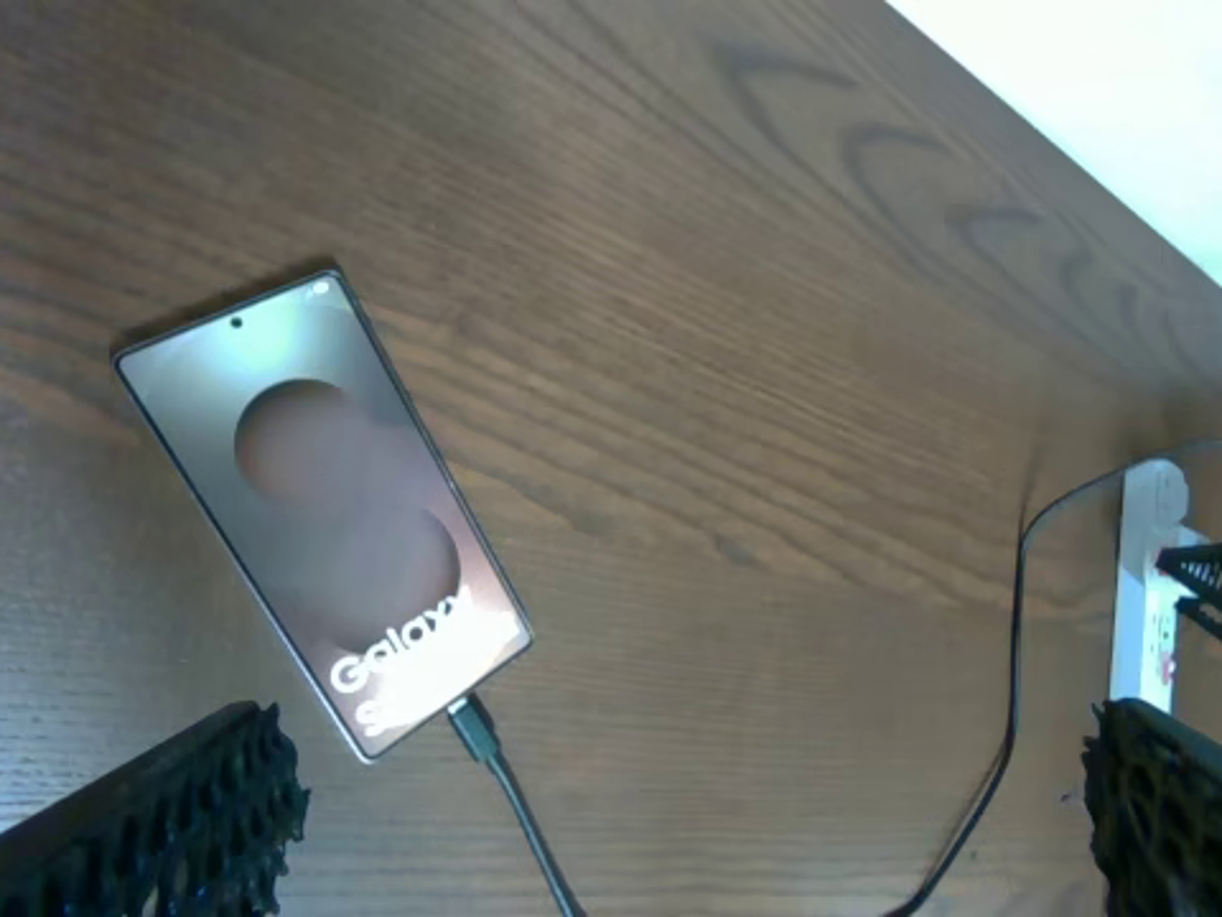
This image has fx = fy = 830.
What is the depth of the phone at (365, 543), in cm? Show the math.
Actual size ~ 16.1 cm
Edge pixels: (222, 311), (459, 694)
Size in the image = sqrt((459 - 222)**2 + (694 - 311)**2) = 450 px
Distance = focal length * actual size / size in the image = 830 * 16.1 / 450 = 29.7 cm
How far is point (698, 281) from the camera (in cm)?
40.7
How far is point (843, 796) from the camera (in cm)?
45.7
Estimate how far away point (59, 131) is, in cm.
25.5
